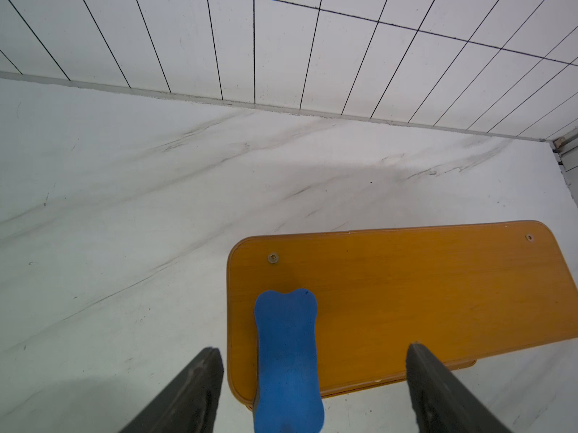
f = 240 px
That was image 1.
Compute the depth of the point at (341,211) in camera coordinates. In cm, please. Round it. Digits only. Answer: 35
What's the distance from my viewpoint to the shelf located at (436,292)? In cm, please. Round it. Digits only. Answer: 17
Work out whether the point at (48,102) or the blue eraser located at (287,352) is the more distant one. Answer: point at (48,102)
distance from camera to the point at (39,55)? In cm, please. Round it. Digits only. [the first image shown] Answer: 33
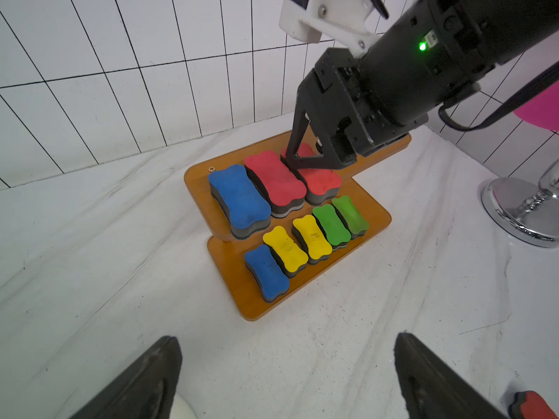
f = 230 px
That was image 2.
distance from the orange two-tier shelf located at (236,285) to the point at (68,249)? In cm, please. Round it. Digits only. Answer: 25
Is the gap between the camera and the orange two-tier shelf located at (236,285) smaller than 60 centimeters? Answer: yes
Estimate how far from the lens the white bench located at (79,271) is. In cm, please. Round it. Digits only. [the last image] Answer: 32
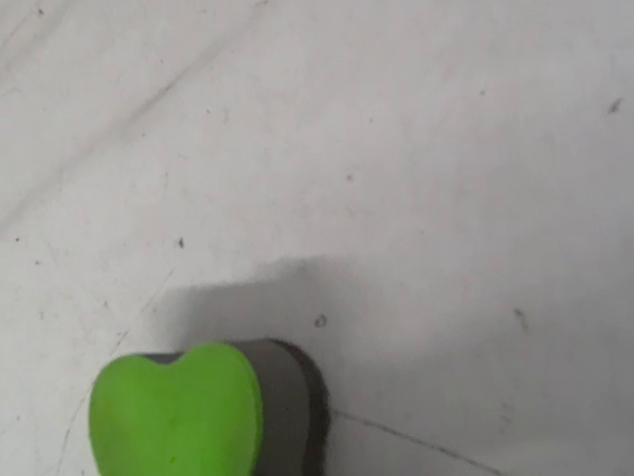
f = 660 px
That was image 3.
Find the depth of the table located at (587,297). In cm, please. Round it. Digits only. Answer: 10
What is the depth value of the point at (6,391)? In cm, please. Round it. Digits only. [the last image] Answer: 15
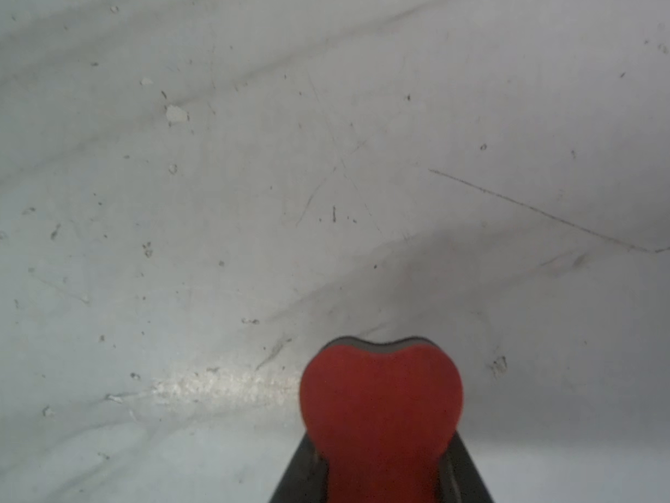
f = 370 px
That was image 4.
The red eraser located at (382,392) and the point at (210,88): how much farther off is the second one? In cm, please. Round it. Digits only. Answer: 6
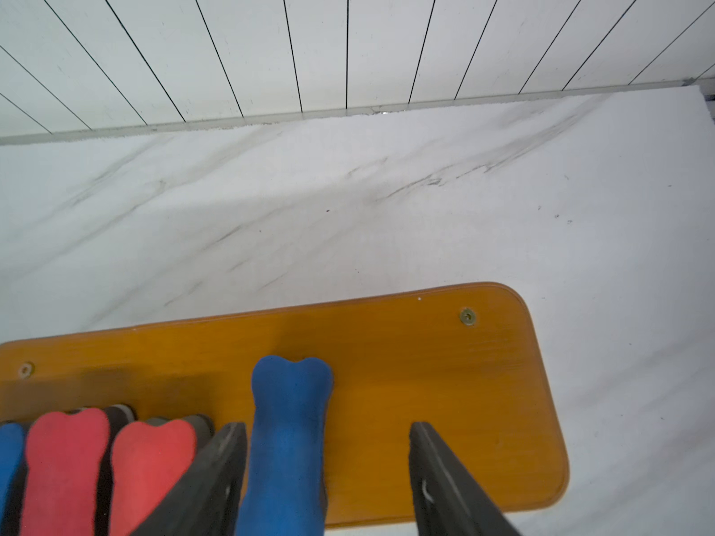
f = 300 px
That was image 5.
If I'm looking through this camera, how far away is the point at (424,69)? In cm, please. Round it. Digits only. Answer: 35
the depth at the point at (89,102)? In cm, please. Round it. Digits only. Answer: 33
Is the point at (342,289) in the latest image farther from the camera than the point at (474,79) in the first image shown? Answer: no
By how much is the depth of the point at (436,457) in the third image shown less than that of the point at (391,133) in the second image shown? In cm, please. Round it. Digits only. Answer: 4
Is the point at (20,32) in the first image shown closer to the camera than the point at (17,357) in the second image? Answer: no
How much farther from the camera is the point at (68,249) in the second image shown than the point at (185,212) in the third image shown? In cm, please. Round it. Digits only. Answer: 21
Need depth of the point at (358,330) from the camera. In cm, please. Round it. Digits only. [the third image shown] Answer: 11
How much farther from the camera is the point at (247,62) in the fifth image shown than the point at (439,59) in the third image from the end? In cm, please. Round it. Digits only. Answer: 21
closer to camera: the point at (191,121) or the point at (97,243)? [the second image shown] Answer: point at (97,243)
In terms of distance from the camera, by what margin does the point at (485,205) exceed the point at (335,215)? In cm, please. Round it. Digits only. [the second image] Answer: 9
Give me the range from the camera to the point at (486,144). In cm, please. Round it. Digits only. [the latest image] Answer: 37
